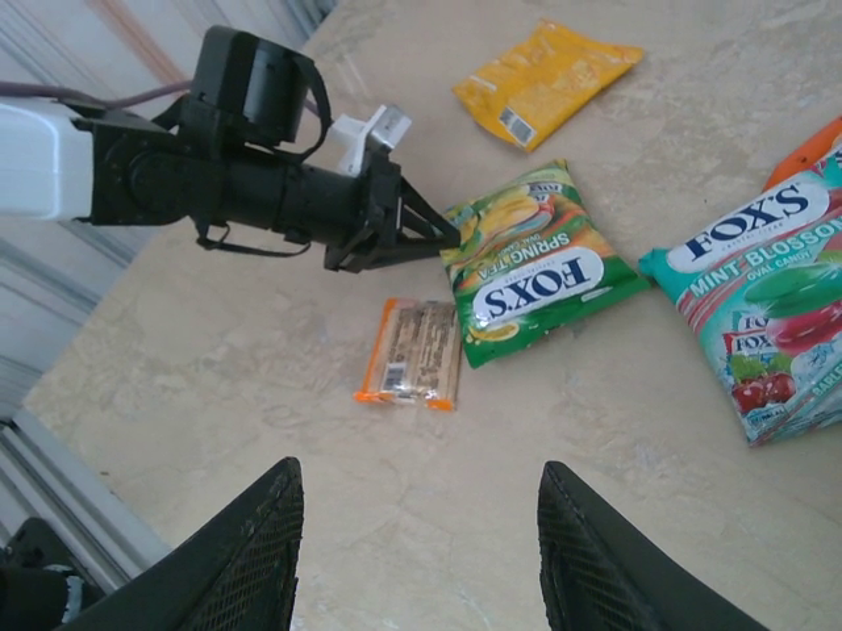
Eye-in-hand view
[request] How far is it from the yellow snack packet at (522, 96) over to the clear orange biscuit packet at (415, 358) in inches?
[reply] About 11.2 in.
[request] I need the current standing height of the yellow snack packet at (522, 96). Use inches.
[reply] About 0.9 in.
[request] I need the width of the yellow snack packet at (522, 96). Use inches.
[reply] About 5.6 in.
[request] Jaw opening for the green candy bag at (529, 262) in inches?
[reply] About 4.7 in.
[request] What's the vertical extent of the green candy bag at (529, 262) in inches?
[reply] About 1.4 in.
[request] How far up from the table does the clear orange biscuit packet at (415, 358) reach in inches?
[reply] About 0.6 in.
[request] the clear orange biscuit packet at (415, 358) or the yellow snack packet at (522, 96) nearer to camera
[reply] The clear orange biscuit packet.
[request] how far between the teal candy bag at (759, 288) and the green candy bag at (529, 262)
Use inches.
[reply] About 5.9 in.
